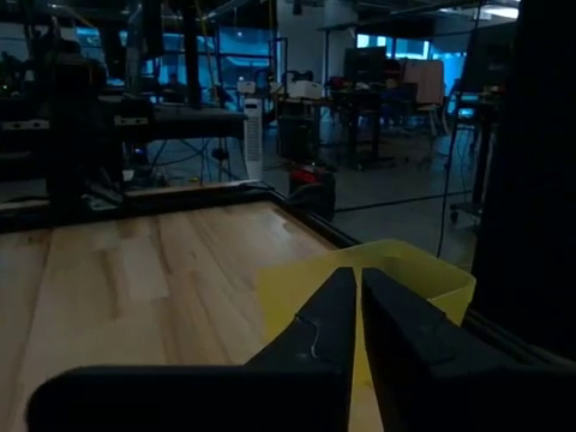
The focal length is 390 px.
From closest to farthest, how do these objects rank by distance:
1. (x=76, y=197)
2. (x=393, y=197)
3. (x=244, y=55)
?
(x=76, y=197) → (x=393, y=197) → (x=244, y=55)

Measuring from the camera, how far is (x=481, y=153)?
3011 millimetres

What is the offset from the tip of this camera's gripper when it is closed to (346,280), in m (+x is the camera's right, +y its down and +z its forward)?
(-0.005, -0.004, -0.016)

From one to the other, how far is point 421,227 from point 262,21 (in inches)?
139.11

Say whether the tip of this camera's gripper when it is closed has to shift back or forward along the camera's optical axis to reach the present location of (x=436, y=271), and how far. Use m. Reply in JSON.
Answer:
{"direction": "forward", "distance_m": 0.294}

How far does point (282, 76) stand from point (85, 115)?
500.2cm

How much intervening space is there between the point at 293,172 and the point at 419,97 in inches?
102.25

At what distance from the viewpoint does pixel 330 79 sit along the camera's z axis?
16.074ft

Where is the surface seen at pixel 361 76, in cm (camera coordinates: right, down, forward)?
(89.5, -168.3, 463.1)

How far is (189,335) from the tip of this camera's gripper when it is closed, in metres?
0.323

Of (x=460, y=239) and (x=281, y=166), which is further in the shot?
(x=281, y=166)

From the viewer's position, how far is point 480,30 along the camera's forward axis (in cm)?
264.2

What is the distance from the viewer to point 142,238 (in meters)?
0.631

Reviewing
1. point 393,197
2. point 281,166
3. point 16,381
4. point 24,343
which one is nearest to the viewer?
point 16,381

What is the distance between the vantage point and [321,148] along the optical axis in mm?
5137

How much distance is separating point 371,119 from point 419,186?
1.274m

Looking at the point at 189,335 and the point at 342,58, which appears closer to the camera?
the point at 189,335

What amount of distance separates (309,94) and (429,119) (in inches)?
66.26

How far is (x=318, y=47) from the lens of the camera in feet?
17.498

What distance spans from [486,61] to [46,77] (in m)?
2.840

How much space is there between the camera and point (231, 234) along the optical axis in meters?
0.648

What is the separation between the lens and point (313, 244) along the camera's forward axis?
61.0 cm

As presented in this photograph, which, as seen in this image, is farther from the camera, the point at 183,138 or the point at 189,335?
the point at 183,138

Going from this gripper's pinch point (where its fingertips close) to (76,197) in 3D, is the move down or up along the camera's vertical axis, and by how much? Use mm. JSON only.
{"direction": "up", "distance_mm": 50}

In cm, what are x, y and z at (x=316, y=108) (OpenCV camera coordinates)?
(37.8, -140.3, 508.2)

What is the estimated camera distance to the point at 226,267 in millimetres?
533

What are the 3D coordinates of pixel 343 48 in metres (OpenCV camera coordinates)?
(0.780, -2.318, 5.339)
